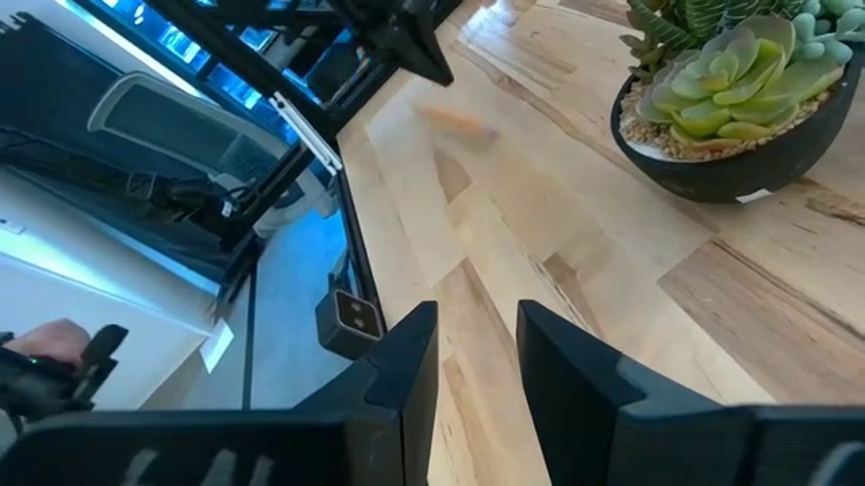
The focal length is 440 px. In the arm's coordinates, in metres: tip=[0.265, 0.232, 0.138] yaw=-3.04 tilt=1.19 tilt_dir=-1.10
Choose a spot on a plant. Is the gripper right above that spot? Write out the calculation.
Plant: at (727, 92)
Spot straight below the gripper: (688, 445)
Gap right in the image ≈ 0.079 m
Gap up in the image ≈ 0.108 m
Image right, in the arm's axes = (cos(yaw), sin(yaw)) = (cos(-3.04), sin(-3.04)) = (-0.995, -0.101)
Image up, in the arm's axes = (-sin(yaw), cos(yaw)) = (0.101, -0.995)
Move = gap right * image right + gap up * image up = 0.079 * (-0.995, -0.101) + 0.108 * (0.101, -0.995) = (-0.068, -0.115) m
Target = tip + move = (0.265, 0.232) + (-0.068, -0.115) = (0.197, 0.117) m
Distance to move = sqrt((-0.068)^2 + (-0.115)^2) = 0.134 m
Lined up (within 0.02 m)? 0.134 >= 0.02, so no
